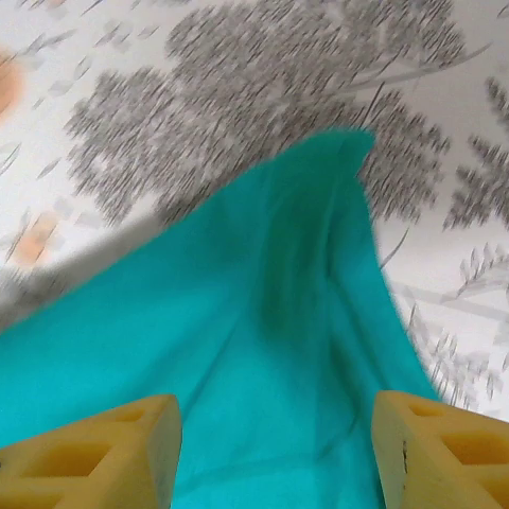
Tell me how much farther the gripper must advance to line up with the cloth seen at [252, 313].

2.4 inches.

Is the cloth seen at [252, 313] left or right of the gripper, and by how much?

0.3 inches to the left.

